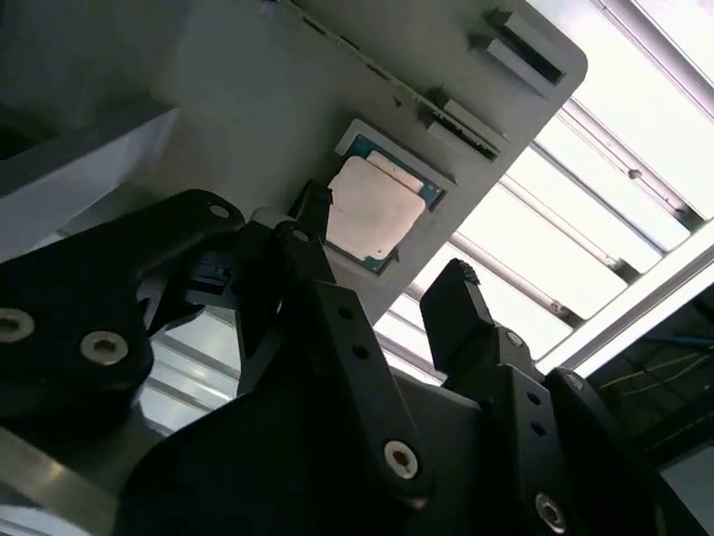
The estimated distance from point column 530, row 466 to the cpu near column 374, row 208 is 0.143 m.
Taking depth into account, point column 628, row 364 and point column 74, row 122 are 1.476 m apart.
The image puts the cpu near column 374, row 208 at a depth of 0.203 m.
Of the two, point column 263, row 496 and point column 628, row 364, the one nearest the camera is point column 263, row 496.
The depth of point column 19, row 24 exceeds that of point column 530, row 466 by 0.107 m.
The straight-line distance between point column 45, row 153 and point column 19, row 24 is 0.100 m.
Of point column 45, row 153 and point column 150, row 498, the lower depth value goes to point column 150, row 498.
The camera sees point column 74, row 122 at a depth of 0.201 m.
